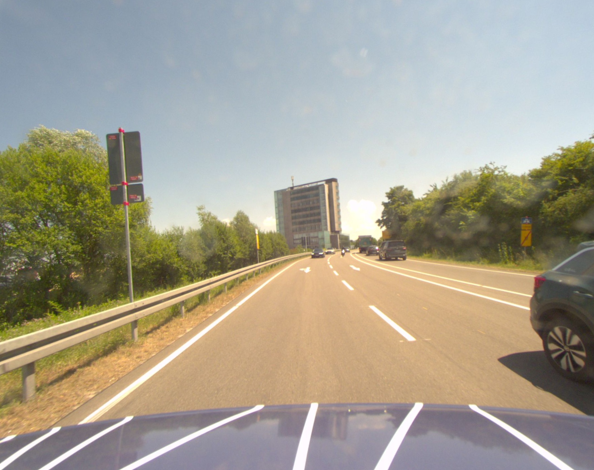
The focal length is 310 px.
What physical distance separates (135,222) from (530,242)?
2350 centimetres

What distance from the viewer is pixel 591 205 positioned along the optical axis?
14699 mm

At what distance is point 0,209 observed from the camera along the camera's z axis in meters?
12.6

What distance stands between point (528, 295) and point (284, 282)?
486 inches

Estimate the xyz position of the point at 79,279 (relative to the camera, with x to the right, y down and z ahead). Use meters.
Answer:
(-13.08, 2.76, 19.42)

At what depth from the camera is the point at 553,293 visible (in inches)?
129

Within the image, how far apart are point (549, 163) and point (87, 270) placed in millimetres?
29968

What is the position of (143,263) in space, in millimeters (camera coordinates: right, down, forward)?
(-11892, 2241, 24810)

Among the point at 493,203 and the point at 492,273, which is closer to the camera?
the point at 492,273

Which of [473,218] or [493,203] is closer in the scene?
[493,203]

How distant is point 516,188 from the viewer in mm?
18872

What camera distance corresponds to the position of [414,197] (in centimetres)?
5608

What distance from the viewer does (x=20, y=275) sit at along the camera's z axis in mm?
18451

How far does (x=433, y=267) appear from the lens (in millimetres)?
19363

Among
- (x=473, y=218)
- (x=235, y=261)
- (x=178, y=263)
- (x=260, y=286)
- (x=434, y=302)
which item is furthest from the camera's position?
(x=235, y=261)

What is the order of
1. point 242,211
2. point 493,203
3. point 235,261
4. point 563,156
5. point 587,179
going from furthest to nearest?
point 242,211, point 235,261, point 493,203, point 563,156, point 587,179

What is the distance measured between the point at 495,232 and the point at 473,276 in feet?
71.5

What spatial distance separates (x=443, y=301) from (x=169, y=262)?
79.0 feet

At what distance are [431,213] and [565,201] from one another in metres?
21.4

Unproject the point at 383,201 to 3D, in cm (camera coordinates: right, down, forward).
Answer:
(1678, -621, 5838)

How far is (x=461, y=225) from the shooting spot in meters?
29.7

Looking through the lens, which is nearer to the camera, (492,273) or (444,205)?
(492,273)

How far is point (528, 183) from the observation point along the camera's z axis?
2270 cm
